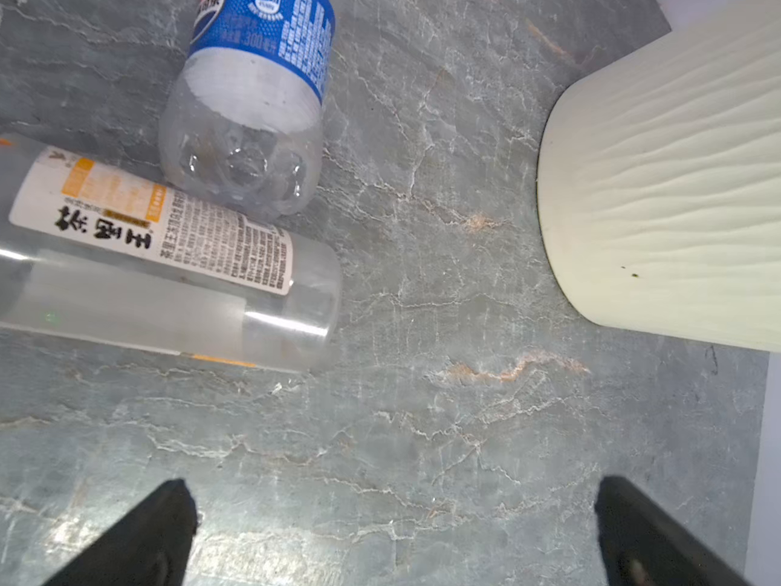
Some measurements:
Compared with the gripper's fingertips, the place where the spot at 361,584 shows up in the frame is lower.
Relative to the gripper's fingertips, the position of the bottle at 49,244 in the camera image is higher.
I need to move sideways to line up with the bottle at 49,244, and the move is 9.7 cm to the left.
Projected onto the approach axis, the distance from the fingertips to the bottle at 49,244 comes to 5.0 cm.
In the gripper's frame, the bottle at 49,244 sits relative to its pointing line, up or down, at 4.1 cm up.
